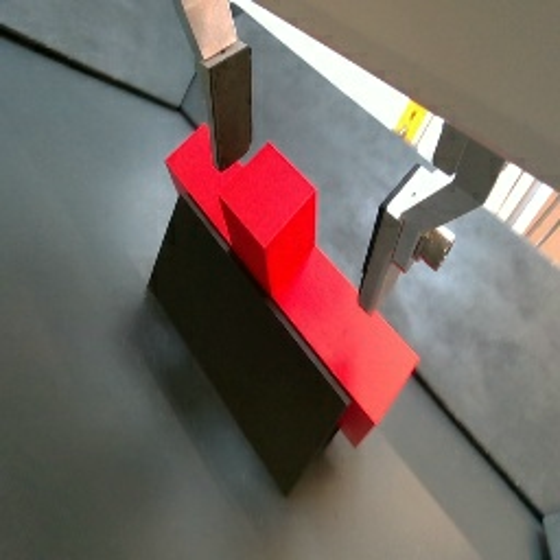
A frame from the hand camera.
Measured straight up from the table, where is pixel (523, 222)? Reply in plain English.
It's 16 cm up.

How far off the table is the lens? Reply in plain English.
The camera is at 12 cm.

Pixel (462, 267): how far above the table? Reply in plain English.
Its height is 9 cm.

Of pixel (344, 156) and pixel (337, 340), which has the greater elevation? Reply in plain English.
It's pixel (344, 156).

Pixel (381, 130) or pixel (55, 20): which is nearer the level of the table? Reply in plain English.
Pixel (55, 20) is lower.

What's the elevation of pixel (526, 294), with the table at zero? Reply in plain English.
Its height is 11 cm.

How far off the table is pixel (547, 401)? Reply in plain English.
It's 6 cm up.

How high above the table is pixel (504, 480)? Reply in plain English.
Its height is 0 cm.

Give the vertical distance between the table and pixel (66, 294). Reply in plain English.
It's 0 cm up.

